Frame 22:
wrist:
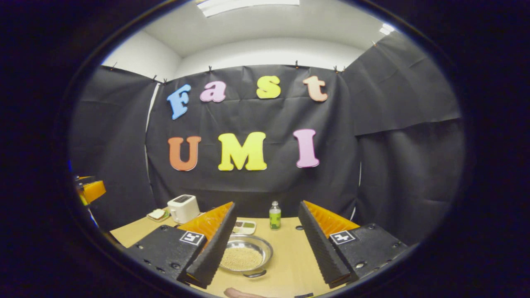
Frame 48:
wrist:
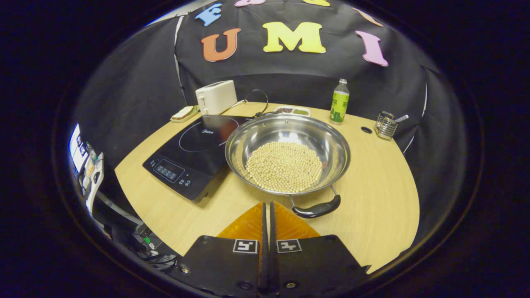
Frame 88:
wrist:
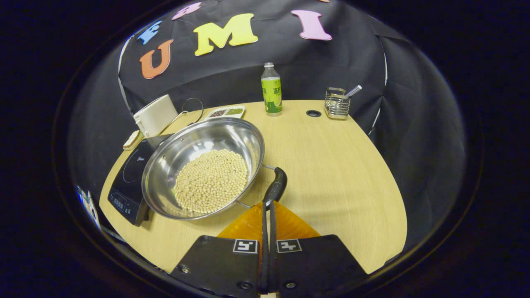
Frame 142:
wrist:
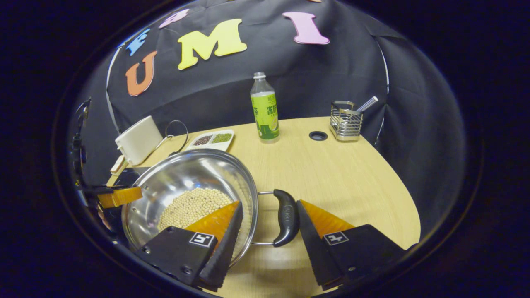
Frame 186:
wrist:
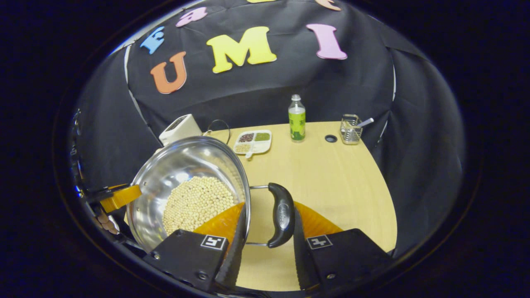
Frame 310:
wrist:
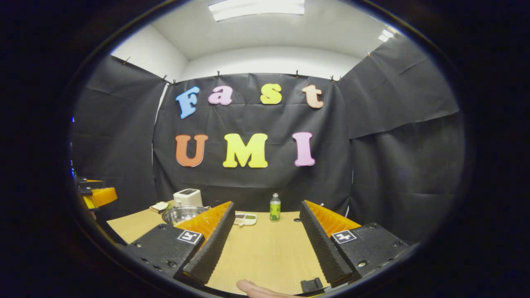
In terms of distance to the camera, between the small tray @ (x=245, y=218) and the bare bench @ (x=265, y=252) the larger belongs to the small tray.
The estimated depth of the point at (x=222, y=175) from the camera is 1.019 m.
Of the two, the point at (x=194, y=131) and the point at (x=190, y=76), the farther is the point at (x=190, y=76).
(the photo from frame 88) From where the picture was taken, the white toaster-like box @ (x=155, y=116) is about 0.430 m away.
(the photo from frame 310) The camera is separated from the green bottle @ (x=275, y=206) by 0.707 m.
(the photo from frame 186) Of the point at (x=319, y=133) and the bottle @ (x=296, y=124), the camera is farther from the point at (x=319, y=133).
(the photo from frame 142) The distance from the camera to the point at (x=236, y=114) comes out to 0.608 m.
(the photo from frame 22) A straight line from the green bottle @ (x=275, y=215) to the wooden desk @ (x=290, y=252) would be 0.246 m long.
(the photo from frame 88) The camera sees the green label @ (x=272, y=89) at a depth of 0.377 m.
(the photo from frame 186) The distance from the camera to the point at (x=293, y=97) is 0.420 m.
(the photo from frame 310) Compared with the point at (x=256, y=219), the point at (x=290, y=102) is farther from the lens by 0.409 m.
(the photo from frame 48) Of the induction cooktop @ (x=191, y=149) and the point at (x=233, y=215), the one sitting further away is the induction cooktop @ (x=191, y=149).
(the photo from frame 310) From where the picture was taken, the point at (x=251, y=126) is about 1.106 m away.
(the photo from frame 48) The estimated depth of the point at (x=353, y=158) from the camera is 0.323 m.
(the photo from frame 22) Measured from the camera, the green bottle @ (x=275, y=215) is 0.625 m away.
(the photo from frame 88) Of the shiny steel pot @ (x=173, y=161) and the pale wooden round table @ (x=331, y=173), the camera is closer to the pale wooden round table.
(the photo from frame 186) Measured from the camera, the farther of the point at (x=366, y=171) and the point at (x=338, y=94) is the point at (x=338, y=94).
